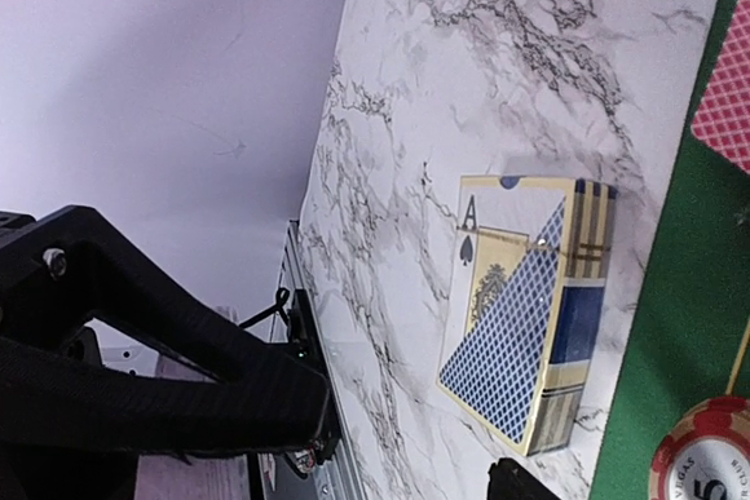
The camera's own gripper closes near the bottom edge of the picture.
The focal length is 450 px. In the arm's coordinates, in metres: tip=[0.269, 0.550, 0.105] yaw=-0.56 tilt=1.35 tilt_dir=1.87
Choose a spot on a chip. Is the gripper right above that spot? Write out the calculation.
Chip: at (696, 447)
Going straight down, the gripper lands at: (330, 492)
Offset right in the image ~ 0.044 m
Offset up in the image ~ 0.003 m
Image right, in the arm's axes = (cos(yaw), sin(yaw)) = (cos(-0.56), sin(-0.56)) = (0.847, -0.531)
Image up, in the arm's axes = (-sin(yaw), cos(yaw)) = (0.531, 0.847)
Move = offset right * image right + offset up * image up = 0.044 * (0.847, -0.531) + 0.003 * (0.531, 0.847) = (0.039, -0.021) m
Goal = tip + move = (0.269, 0.550) + (0.039, -0.021) = (0.308, 0.529) m
Distance to move = sqrt(0.039**2 + (-0.021)**2) = 0.044 m
Lined up (within 0.02 m)? 0.044 >= 0.02, so no
